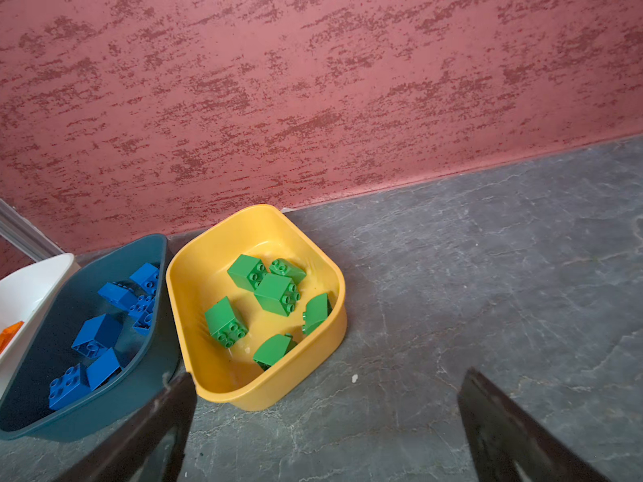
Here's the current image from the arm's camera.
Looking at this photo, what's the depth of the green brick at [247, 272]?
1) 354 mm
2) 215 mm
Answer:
1
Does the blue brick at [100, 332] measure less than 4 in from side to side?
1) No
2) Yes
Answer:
2
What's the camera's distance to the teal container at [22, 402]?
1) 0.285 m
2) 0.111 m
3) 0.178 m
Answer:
1
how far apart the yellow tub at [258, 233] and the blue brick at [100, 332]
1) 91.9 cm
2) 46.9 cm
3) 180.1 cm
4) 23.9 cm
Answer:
4
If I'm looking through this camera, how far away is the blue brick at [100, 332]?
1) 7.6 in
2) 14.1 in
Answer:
2
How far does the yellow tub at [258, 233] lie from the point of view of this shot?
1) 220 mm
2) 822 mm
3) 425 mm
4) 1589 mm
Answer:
3
